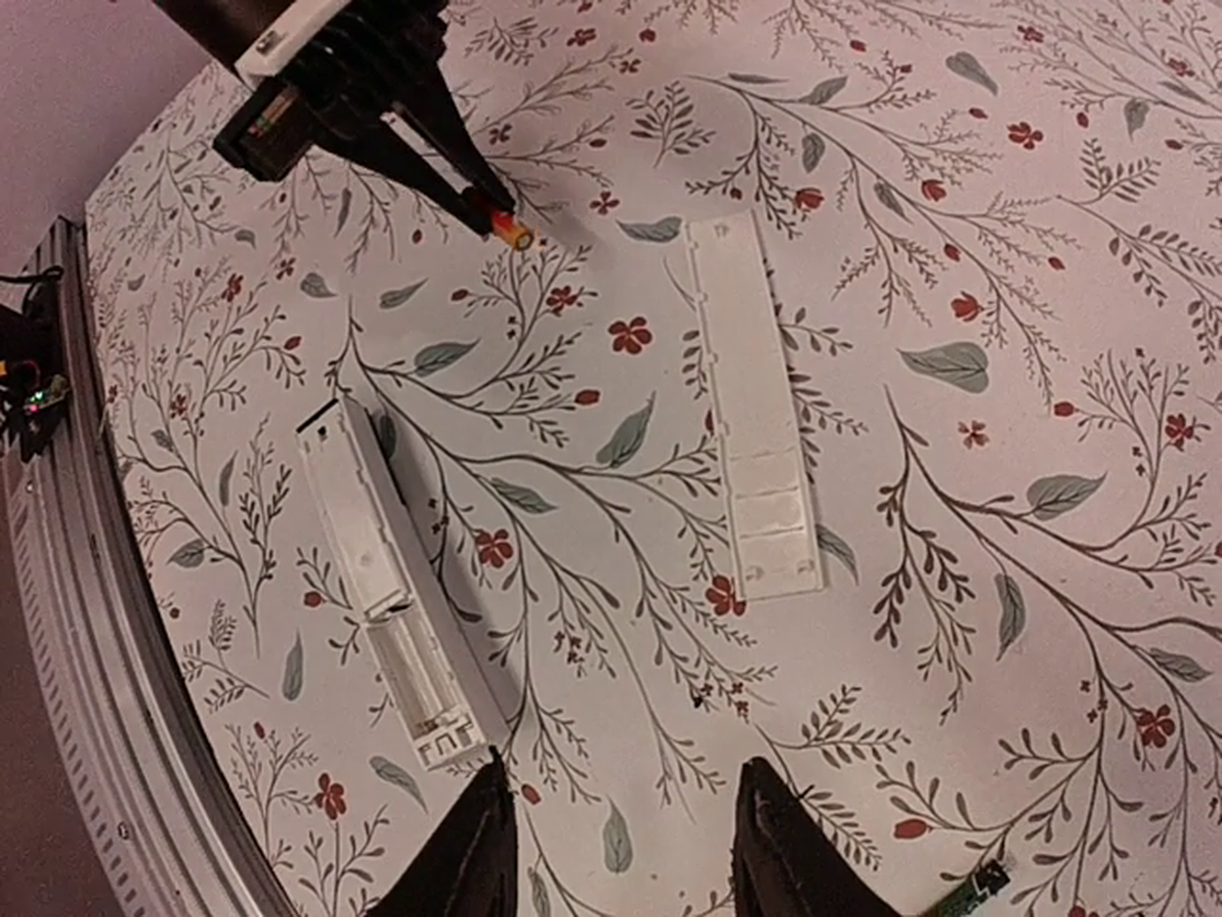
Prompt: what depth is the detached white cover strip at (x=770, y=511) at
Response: 21.3 cm or so.

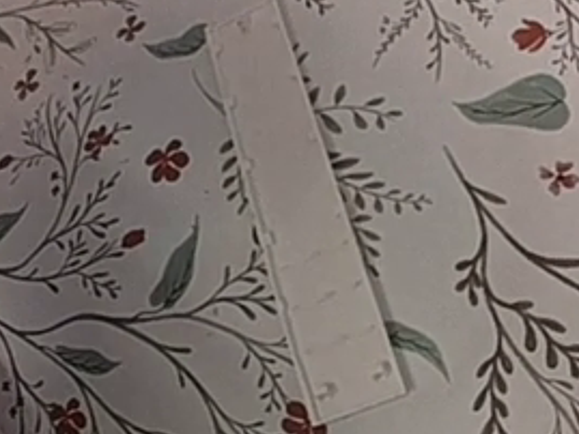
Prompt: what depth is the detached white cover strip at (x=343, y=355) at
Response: 20.9 cm or so.

